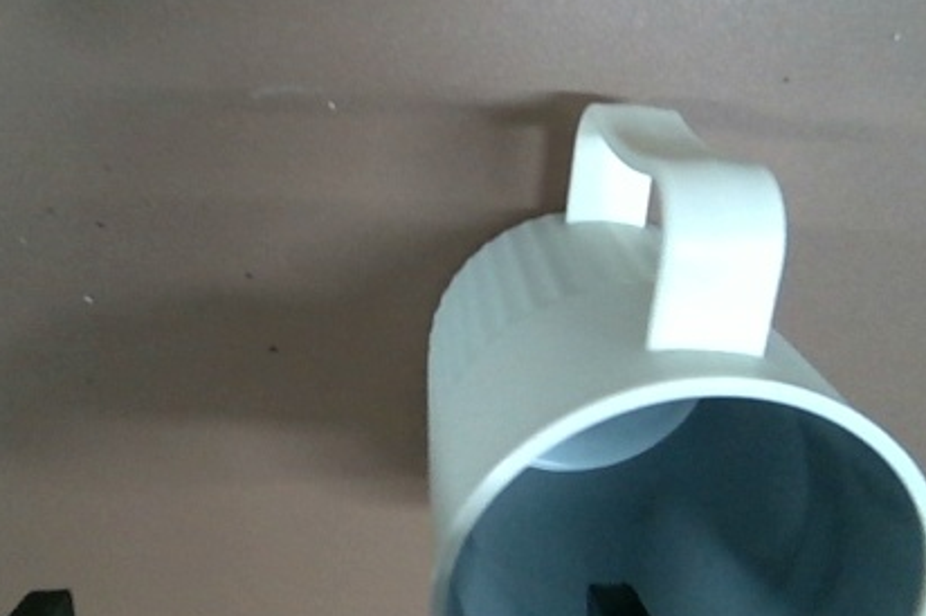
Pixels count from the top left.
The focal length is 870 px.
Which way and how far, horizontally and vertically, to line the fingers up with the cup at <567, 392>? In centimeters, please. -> right by 3.8 centimeters, up by 4.6 centimeters
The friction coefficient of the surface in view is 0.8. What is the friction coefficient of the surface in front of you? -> It is 0.8.
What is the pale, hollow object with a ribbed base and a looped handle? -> It is a mug.
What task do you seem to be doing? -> I seem to be reaching for a mug to grasp it.
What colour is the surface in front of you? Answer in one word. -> Brown
